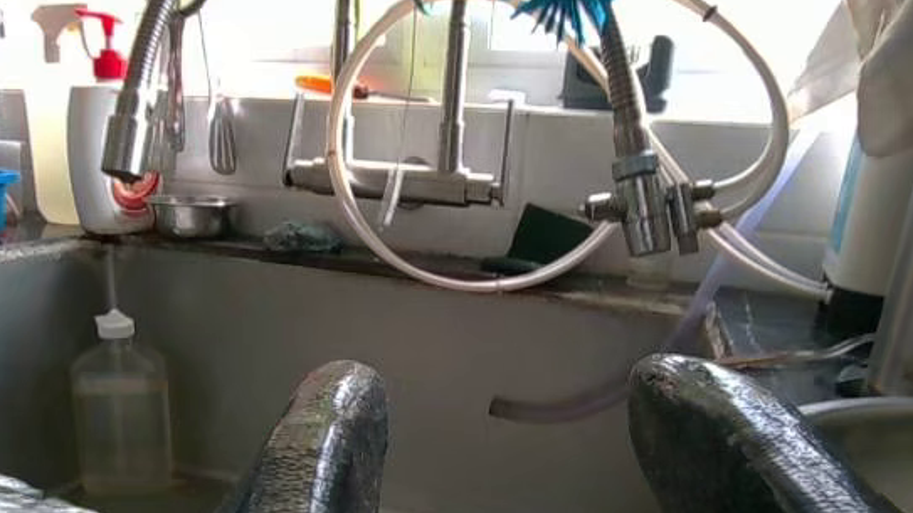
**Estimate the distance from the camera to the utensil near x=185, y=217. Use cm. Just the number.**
60.0

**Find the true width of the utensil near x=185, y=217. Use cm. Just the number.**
3.7

